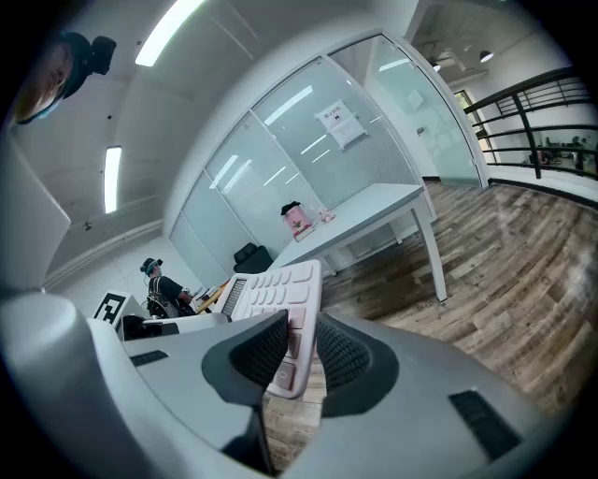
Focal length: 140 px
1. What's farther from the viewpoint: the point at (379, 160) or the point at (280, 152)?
The point at (280, 152).
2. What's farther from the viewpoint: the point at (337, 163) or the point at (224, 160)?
The point at (224, 160).
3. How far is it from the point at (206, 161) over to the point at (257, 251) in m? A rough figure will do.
About 1.6 meters.
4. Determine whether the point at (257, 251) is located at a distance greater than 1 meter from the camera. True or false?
True.
